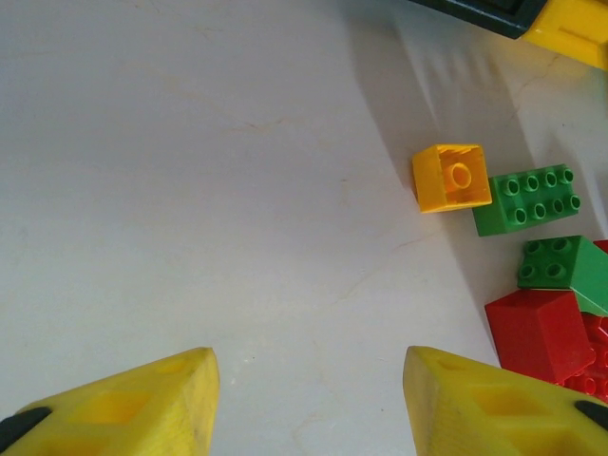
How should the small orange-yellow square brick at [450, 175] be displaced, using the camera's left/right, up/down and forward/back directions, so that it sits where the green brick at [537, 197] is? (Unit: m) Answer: Right: 0.059 metres, then down: 0.009 metres, then forward: 0.024 metres
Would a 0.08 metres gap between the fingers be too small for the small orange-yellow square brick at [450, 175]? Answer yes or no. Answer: No
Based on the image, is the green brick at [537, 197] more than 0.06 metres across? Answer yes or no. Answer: No
